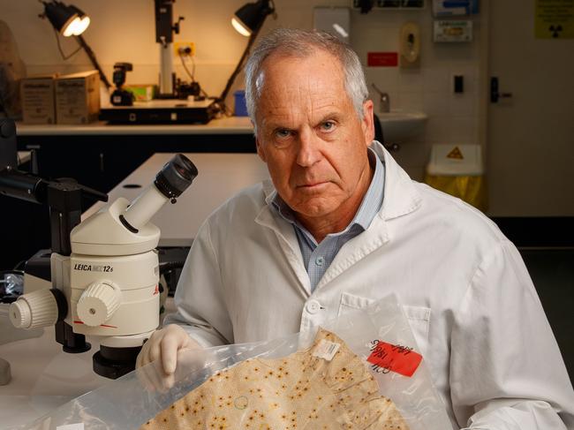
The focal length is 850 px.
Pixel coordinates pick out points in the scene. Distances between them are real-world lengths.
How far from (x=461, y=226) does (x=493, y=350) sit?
0.23 meters

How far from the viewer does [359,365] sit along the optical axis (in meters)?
1.31

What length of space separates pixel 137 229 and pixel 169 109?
3813mm

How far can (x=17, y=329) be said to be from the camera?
74.2 inches

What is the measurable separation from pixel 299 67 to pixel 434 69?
4329 mm

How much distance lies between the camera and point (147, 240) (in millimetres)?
1391

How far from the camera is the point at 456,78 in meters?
5.62

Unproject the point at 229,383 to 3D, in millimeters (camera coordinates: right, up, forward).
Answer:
(-88, -257, 1295)

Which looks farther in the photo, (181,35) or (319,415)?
(181,35)

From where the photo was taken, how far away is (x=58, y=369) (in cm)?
173

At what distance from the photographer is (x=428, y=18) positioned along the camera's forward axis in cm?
560

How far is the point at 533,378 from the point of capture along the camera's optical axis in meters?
1.40

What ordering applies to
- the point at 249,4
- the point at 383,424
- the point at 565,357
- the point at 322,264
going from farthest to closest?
1. the point at 249,4
2. the point at 565,357
3. the point at 322,264
4. the point at 383,424

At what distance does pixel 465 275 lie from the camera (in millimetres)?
1476

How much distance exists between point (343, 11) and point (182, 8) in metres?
1.07

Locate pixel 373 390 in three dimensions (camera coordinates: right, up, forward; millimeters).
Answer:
(128, -262, 1265)

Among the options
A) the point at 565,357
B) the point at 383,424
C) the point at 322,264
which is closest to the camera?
the point at 383,424

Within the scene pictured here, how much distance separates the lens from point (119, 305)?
1391mm

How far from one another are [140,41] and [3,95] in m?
0.97

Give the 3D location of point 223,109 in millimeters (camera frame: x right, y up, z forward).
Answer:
(-418, 701, 5613)

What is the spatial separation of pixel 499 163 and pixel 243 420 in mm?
4904

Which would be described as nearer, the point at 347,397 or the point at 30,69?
the point at 347,397
